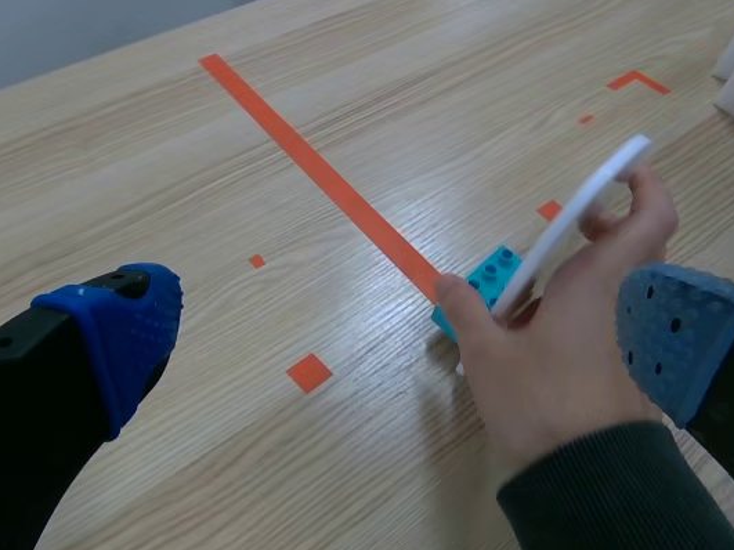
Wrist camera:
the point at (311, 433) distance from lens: 300 millimeters
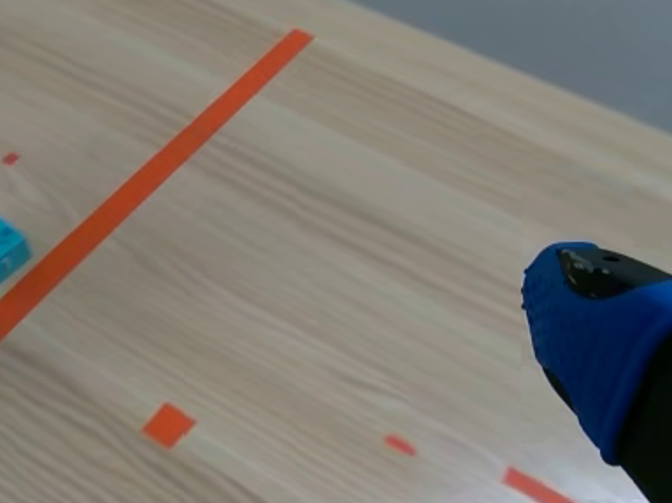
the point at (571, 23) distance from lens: 1150 millimeters
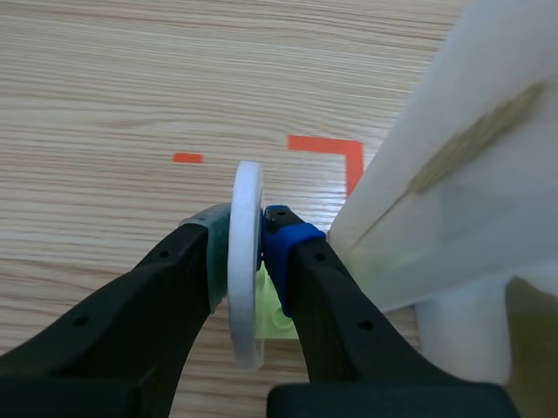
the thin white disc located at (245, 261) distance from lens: 89 millimeters
